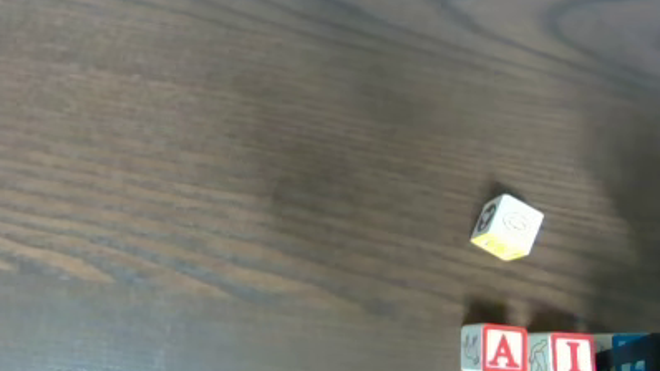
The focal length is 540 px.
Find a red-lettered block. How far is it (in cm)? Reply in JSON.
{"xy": [493, 351], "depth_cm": 32.5}
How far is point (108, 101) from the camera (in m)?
0.364
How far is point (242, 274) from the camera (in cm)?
34.8
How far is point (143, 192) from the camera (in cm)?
35.2
